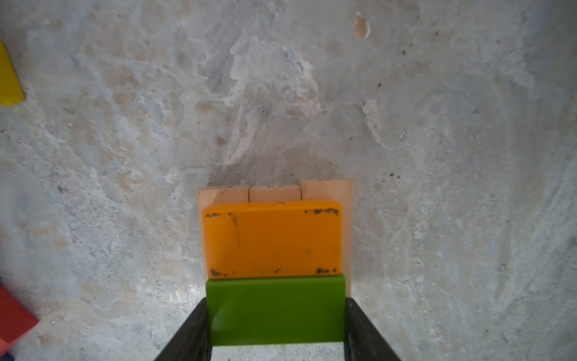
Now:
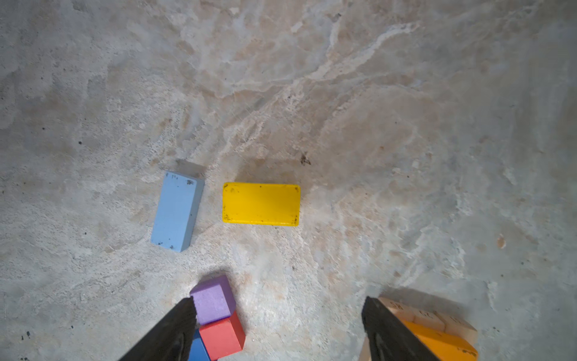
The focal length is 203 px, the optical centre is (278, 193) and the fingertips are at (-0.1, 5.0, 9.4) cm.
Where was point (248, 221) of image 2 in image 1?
out of view
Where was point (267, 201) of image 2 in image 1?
out of view
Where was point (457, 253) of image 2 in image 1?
[300, 70]
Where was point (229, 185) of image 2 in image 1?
out of view
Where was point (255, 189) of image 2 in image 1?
out of view
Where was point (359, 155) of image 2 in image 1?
out of view
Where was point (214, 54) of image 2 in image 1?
out of view
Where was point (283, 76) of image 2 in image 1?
out of view
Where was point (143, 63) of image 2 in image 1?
out of view
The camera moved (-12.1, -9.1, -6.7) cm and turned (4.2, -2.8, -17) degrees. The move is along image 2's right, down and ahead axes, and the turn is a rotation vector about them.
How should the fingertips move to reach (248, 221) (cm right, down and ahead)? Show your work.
Same point in image 1: out of view, so can't triangulate
Depth ~ 15.4 cm
Right of the camera ~ -2.3 cm
Down from the camera ~ 1.9 cm
Offset = (right, down, depth) - fingertips = (-2.3, 1.9, 15.4) - (-0.1, 5.0, 9.4) = (-2.2, -3.1, 6.0) cm
Between the fingers? no
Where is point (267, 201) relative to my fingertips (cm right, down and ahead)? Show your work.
Same point in image 1: out of view, so can't triangulate
Depth ~ 15.2 cm
Right of the camera = (x - centre x) * depth / focal length = (267 - 278) * 15.2 / 203 = -0.8 cm
Down from the camera = (y - centre y) * depth / focal length = (201 - 193) * 15.2 / 203 = 0.6 cm
Offset = (right, down, depth) - fingertips = (-0.8, 0.6, 15.2) - (-0.1, 5.0, 9.4) = (-0.7, -4.4, 5.8) cm
Between the fingers? no
